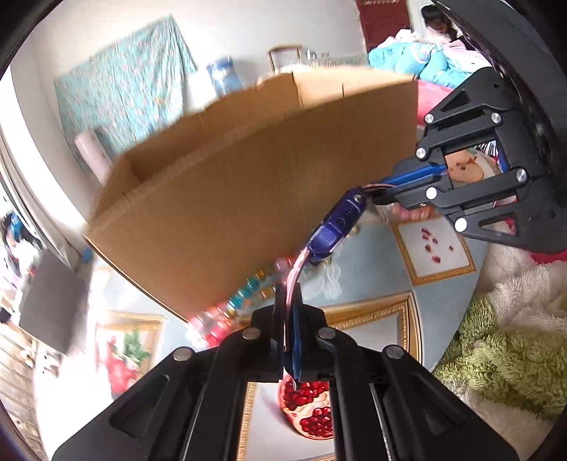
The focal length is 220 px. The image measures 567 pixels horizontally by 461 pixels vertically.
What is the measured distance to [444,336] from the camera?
93 mm

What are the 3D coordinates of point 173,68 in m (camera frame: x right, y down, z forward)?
(-0.965, -1.496, 1.290)

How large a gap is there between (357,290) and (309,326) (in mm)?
61

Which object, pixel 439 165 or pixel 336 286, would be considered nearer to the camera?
pixel 439 165

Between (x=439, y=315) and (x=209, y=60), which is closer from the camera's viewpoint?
(x=439, y=315)

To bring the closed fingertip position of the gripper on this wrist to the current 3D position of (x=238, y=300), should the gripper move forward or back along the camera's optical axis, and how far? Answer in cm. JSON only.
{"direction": "forward", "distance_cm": 2.9}

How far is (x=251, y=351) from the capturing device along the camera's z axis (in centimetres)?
7.1

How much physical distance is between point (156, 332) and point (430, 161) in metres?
0.228

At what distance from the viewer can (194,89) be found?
1538 mm

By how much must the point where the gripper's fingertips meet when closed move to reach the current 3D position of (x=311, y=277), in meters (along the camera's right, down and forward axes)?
(0.020, -0.008, 0.019)

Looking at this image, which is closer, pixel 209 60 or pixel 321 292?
pixel 321 292

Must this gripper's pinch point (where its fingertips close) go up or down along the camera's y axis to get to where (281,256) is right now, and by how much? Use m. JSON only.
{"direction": "up", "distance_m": 0.021}

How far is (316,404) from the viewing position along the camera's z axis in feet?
0.303

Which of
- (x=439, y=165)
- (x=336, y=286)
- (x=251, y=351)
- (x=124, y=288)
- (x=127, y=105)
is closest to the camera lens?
(x=251, y=351)

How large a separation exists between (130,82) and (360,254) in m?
2.164

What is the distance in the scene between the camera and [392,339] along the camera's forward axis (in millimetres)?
107

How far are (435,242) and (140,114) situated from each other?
7.068 ft

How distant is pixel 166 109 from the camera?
149.8cm

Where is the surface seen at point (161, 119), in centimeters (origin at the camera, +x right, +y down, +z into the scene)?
(-110.0, -107.7, 152.0)

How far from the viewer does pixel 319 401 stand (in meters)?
0.093

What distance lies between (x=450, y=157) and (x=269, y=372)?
13.3 centimetres

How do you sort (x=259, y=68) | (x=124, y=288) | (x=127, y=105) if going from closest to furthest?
(x=124, y=288)
(x=127, y=105)
(x=259, y=68)

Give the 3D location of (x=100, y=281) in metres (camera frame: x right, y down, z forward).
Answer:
(-0.243, 0.055, 0.209)

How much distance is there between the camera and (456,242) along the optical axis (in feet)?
0.426

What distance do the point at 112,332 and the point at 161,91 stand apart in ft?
6.739

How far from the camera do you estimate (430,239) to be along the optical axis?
0.457 feet

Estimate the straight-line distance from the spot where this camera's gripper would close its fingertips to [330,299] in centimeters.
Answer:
3.1
